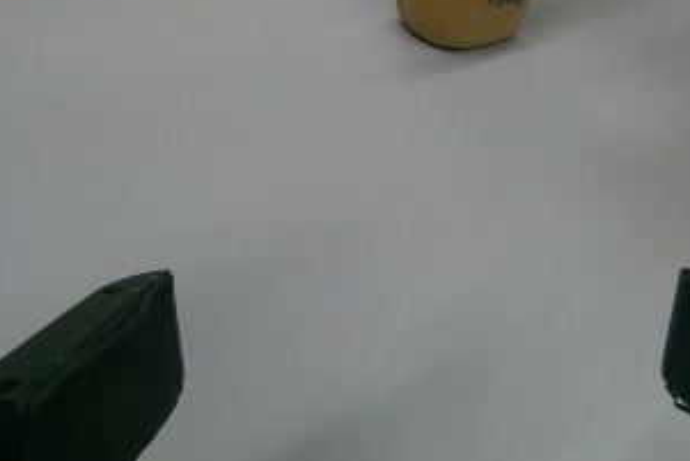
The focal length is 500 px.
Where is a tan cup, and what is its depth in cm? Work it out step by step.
Position in the image: (461, 14)
Endpoints: (402, 14), (523, 14)
Size in pixels = 523 - 402 = 121 px
Physical size ~ 7.6 cm
Distance from the camera = focal length * physical size / size in pixels = 500 * 7.6 / 121 = 31.4 cm
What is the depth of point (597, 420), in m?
0.151
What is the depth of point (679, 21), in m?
0.386
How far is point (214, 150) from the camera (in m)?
0.221
